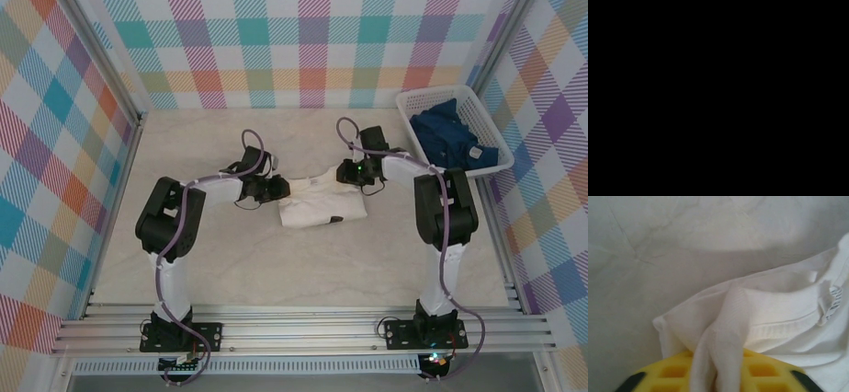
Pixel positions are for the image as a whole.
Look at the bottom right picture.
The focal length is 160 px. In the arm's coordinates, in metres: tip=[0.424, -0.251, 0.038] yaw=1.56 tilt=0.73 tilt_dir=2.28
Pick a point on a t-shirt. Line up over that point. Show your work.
T-shirt: pixel (726, 319)
Going straight down, the gripper lands at: (705, 349)
Gap right in the image ≈ 0.000 m
Gap up in the image ≈ 0.022 m
Image right, in the arm's axes = (cos(yaw), sin(yaw)) = (cos(1.56), sin(1.56)) = (0.011, 1.000)
Image up, in the arm's axes = (-sin(yaw), cos(yaw)) = (-1.000, 0.011)
Move = gap right × image right + gap up × image up = 0.000 × (0.011, 1.000) + 0.022 × (-1.000, 0.011) = (-0.022, 0.000) m
New position = tip + move = (0.424, -0.251) + (-0.022, 0.000) = (0.402, -0.251) m
Distance to move = √((-0.022)² + 0.000²) = 0.022 m
Lined up to begin with (within 0.02 m)? 0.022 ≥ 0.02, so no
